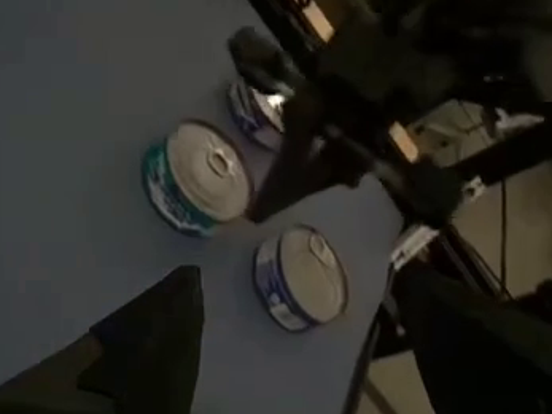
In the gripper's forward direction, the gap from the tips to the blue-and-red labelled can at <298, 268> measures 0.275 m.
The gap between the jaw tips and the blue-labelled can at <256, 109> is about 0.388 m.
